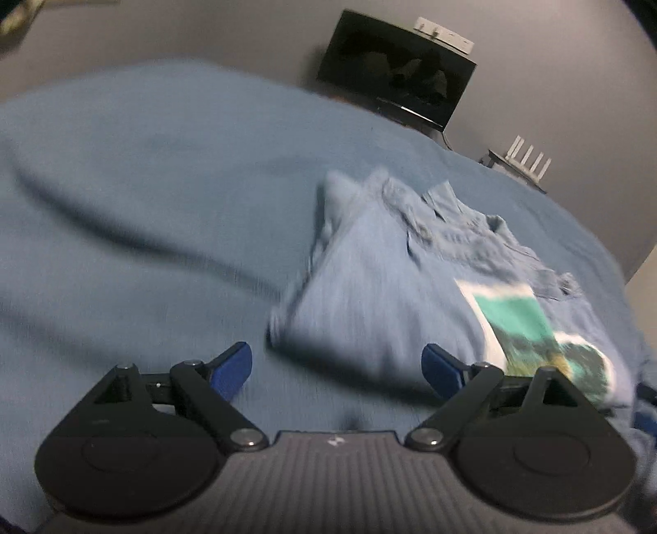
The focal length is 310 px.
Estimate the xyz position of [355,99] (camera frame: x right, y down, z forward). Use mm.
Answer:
(112, -1001, 1510)

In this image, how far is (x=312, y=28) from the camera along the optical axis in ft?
4.29

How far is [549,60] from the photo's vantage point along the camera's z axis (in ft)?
3.78

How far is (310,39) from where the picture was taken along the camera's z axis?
1351 millimetres

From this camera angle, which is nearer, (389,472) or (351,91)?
(389,472)

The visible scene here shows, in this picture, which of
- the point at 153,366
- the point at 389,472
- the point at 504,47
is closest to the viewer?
the point at 389,472

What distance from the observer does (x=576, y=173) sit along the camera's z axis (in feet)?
4.92

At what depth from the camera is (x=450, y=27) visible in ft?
3.98

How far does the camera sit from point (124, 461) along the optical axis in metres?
0.04

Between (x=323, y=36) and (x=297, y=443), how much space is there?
1.89 meters

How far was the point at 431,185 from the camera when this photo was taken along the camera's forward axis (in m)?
0.52

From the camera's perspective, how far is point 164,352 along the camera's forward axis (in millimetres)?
159

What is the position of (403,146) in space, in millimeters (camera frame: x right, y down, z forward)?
(159, -307, 655)

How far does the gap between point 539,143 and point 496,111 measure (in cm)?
35.5

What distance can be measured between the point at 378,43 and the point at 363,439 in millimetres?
1732

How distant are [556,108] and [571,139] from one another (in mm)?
226

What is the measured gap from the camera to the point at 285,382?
18.1cm

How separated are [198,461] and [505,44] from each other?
207.2 cm

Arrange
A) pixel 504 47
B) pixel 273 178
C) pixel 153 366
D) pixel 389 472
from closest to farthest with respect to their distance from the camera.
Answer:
pixel 389 472
pixel 153 366
pixel 273 178
pixel 504 47

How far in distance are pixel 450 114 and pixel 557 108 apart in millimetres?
767

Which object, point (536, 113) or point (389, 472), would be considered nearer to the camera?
point (389, 472)

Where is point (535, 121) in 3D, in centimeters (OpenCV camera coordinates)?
(122.8, -96.2, 140.8)

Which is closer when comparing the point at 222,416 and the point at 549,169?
the point at 222,416
